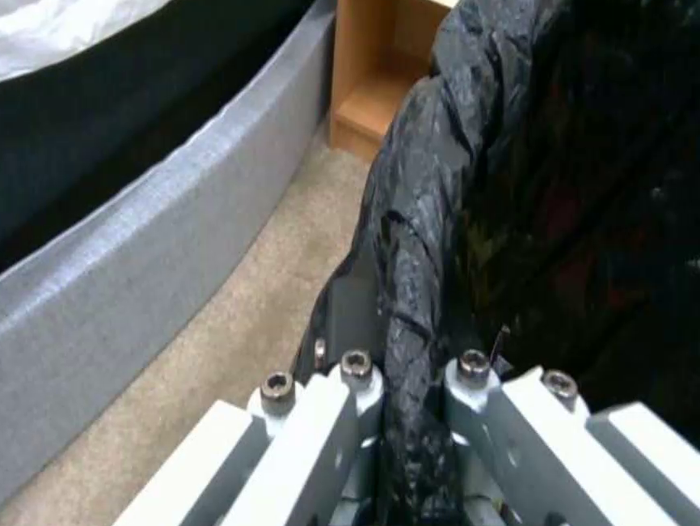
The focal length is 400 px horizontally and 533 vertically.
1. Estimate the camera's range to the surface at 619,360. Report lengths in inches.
8.4 inches
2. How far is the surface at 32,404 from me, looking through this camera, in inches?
16.5 inches
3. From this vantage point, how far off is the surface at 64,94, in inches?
14.8 inches
